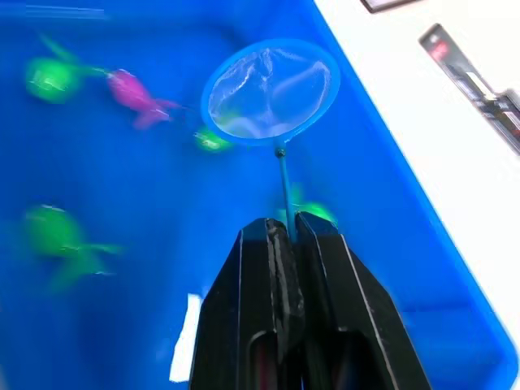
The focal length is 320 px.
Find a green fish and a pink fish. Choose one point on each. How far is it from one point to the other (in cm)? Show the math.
Green fish: at (57, 236), depth ≈ 13.4 cm
Pink fish: at (127, 88), depth ≈ 17.4 cm
Gap across the image ≈ 7.7 cm
Depth gap = 17.4 − 13.4 = 4.0 cm
Straight-line distance = √(gap across the image² + depth gap²) = √(7.7² + 4.0²) = 8.7 cm
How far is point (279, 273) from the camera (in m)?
0.068
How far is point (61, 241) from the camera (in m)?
0.134
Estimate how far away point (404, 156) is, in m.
0.175
